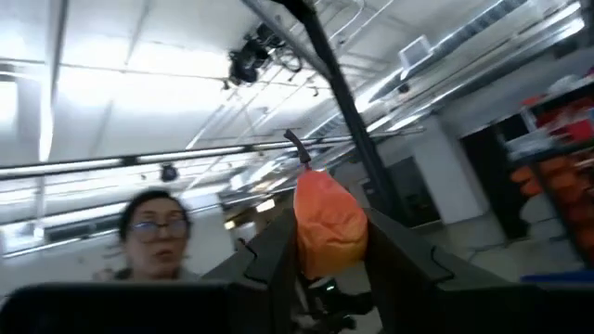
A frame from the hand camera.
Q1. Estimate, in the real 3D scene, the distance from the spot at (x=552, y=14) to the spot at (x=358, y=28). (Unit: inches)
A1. 89.6 in.

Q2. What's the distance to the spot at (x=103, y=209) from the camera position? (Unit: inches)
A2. 156.1 in.

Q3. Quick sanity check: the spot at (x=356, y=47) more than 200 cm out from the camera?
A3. Yep.

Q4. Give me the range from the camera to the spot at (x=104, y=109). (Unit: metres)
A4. 2.588 m.

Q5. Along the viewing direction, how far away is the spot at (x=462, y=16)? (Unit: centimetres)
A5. 324.2 cm.

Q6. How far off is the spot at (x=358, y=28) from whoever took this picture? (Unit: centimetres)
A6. 285.5 cm.

